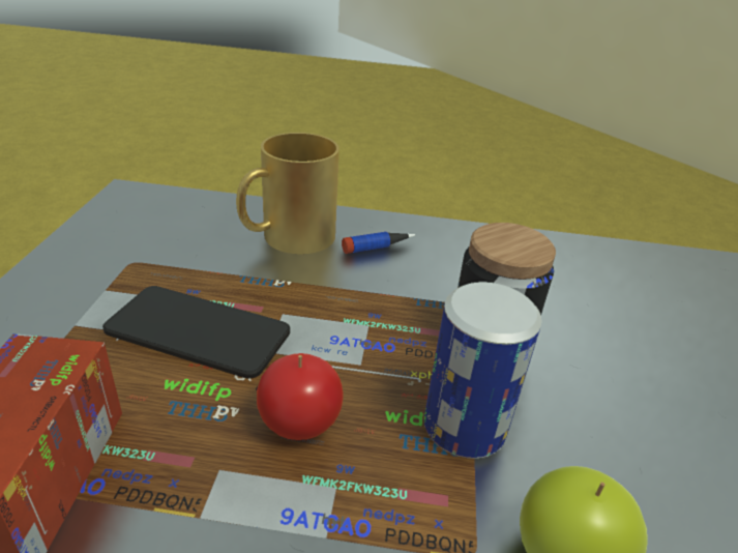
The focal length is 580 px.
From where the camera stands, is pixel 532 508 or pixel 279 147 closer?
pixel 532 508

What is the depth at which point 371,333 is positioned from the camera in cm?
55.2

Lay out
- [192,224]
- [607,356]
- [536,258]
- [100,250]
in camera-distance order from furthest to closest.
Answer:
[192,224], [100,250], [607,356], [536,258]

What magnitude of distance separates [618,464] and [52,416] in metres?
0.399

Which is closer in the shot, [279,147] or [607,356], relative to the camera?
[607,356]

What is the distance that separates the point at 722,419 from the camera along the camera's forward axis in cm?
49.1

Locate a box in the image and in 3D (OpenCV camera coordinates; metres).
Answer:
(27, 448), at (-0.195, 0.099, 0.330)

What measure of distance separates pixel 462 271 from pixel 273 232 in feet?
0.816

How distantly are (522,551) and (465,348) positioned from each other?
0.455ft

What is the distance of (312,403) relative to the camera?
0.408 meters

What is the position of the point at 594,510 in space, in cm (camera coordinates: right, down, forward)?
(13.0, 13.4, 33.1)

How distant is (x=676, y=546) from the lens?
15.35 inches

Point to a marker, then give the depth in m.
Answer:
[372,241], 0.666 m

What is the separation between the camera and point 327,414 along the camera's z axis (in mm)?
417

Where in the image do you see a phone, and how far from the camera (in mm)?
(199,330), 525 mm

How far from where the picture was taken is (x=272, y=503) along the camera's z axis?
15.54 inches

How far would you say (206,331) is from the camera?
20.67 inches

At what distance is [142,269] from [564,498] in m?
0.468

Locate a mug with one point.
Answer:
(295, 192)

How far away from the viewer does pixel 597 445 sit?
45.8 centimetres

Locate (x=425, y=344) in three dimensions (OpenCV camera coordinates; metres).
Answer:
(0.053, 0.064, 0.545)
